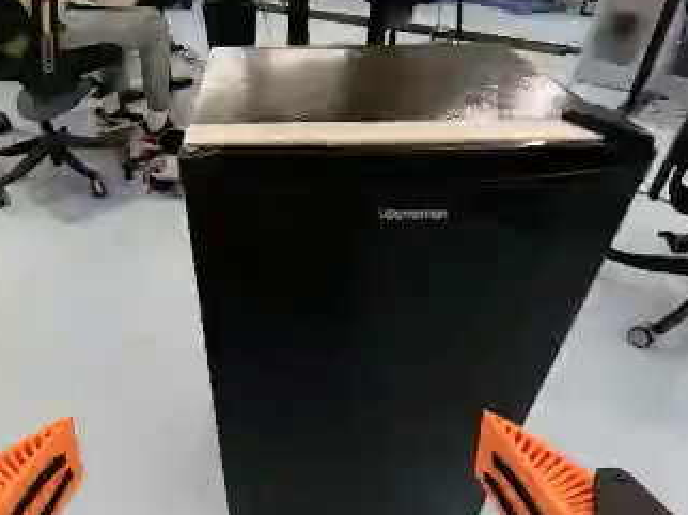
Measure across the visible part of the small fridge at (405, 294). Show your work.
Actual span ≈ 46.1 cm
Edge pixels: (199, 298), (588, 292)
Apparent span = √((588 − 199)² + (298 − 292)²) = 389 px
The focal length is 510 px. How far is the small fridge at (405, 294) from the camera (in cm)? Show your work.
Distance from the camera = focal length × actual span ÷ apparent span = 510 × 46.1 ÷ 389 = 60.4 cm
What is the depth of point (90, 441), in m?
1.19
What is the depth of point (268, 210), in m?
0.53
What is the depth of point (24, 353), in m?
1.43
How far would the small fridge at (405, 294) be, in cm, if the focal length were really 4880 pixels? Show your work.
Distance from the camera = focal length × actual span ÷ apparent span = 4880 × 46.1 ÷ 389 = 578.3 cm
